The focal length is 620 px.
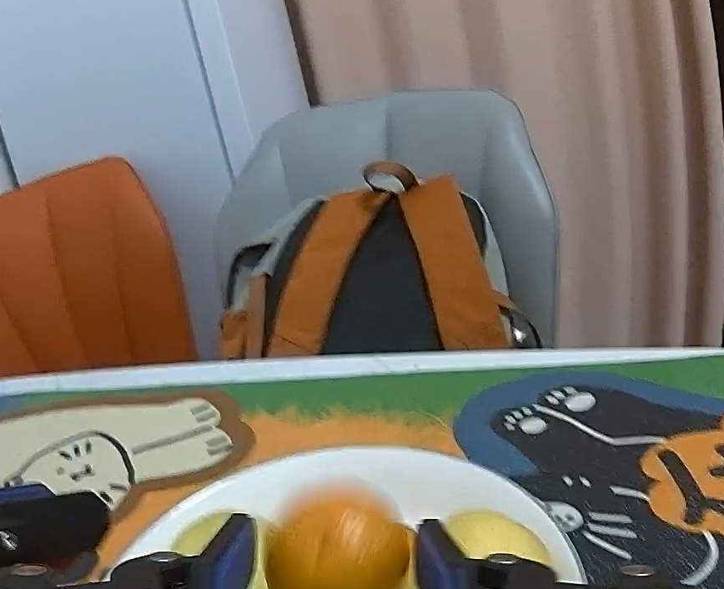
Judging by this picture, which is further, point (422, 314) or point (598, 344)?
point (598, 344)

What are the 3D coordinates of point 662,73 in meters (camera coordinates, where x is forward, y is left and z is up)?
(1.234, -0.677, 0.518)

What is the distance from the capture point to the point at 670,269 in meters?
1.409

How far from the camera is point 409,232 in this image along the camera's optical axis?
725mm

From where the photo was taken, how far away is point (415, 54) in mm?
1383

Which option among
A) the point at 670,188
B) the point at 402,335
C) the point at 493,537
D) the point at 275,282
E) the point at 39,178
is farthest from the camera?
the point at 670,188

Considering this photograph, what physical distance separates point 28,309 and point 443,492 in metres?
1.008

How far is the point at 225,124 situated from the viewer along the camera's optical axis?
1.049 m

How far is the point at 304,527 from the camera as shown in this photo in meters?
0.129

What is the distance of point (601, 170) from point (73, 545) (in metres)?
1.432

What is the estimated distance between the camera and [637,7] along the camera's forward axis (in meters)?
1.217

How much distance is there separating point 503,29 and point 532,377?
44.07 inches

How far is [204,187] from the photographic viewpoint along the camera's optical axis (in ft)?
3.584

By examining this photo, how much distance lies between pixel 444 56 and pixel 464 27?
8.4 cm

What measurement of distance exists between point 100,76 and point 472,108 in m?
0.690

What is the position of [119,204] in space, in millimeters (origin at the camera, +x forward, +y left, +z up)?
(1028, 420, 166)

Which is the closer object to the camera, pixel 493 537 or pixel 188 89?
pixel 493 537

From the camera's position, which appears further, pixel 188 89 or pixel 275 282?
pixel 188 89

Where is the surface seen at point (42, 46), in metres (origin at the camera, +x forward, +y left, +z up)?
(1.021, 0.599, 0.500)

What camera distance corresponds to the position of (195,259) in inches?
44.68

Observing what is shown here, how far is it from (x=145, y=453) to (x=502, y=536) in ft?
0.960

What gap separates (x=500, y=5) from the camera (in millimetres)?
1272

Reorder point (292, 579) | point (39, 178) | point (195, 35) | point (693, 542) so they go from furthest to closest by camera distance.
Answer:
1. point (39, 178)
2. point (195, 35)
3. point (693, 542)
4. point (292, 579)
